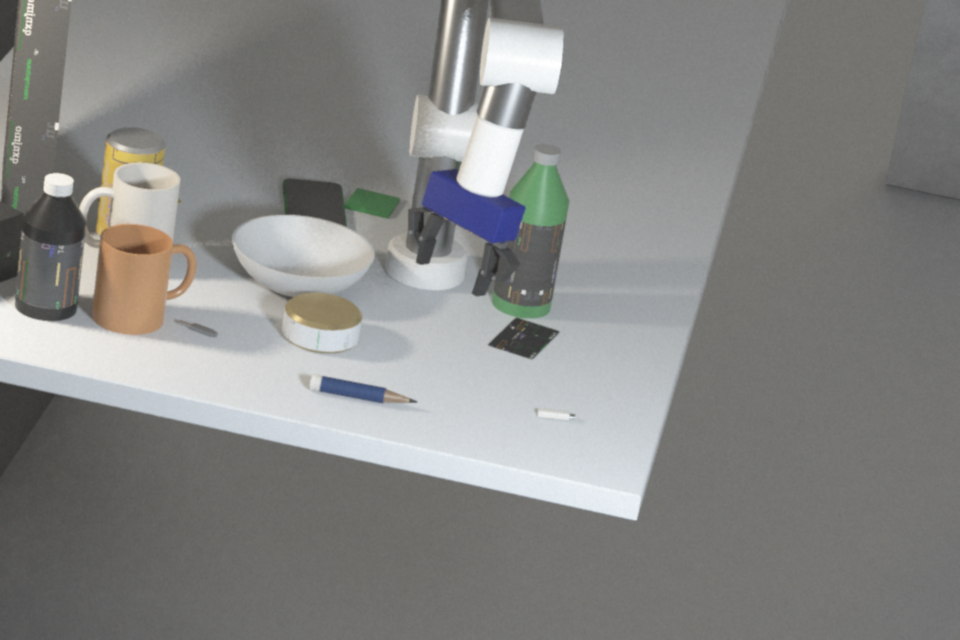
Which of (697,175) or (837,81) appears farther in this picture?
(837,81)

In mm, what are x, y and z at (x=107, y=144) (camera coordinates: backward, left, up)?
(-3883, 415, 196)

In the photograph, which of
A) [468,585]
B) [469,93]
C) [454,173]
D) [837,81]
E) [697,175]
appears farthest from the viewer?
[837,81]

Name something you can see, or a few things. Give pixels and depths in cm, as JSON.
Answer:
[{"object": "bottle", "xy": [535, 238], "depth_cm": 386.6}, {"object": "phone", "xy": [314, 200], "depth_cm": 409.0}]

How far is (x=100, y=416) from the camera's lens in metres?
5.272

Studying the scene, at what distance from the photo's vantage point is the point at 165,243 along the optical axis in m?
3.747

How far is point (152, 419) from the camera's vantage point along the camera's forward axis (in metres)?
5.288

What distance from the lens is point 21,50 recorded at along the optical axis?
3797 millimetres

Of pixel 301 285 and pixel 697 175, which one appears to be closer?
pixel 301 285

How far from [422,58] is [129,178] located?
2.570 ft

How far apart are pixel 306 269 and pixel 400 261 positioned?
10.6cm

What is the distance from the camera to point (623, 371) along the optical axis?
382.7 centimetres

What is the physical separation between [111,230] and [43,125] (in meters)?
0.175

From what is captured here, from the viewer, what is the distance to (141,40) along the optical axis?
447.3 centimetres

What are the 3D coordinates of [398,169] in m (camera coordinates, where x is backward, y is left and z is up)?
(-4.228, 0.099, 0.183)

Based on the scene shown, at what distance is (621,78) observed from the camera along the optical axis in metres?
4.603

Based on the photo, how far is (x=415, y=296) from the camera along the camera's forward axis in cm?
391.9

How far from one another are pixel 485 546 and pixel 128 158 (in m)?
1.384
